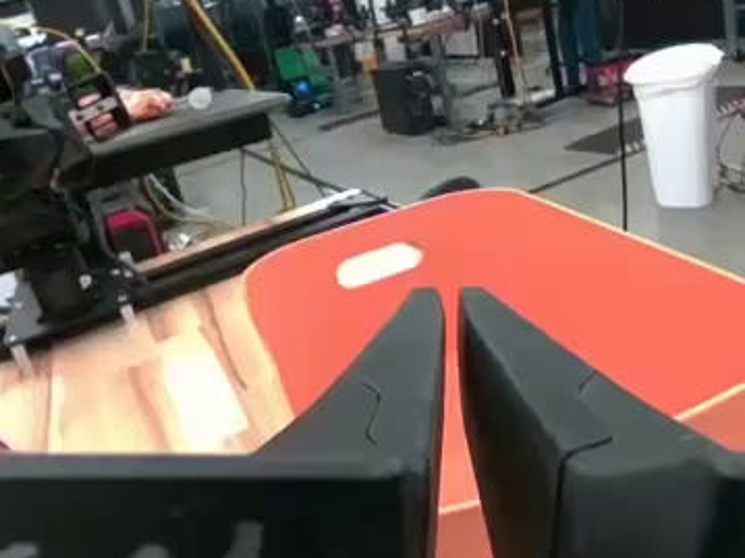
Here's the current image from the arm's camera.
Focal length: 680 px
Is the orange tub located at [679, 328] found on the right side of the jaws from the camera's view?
yes
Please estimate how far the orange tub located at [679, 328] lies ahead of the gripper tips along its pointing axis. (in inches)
6.7 inches from the fingertips.
